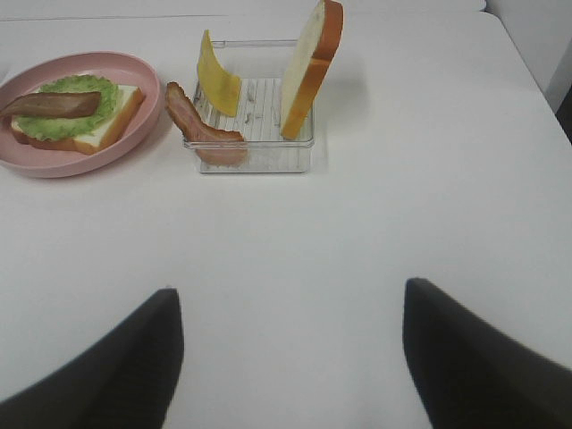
<question>I need the slice at the bacon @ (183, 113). Do I move it left or right in the picture?</question>
<answer>left</answer>
<question>The bacon stays where it is. Does the slice need to move up or down in the image to get there?</question>
<answer>down</answer>
<question>would the gripper's fingertips end up beyond the slice after going 70 cm forward?</question>
<answer>yes</answer>
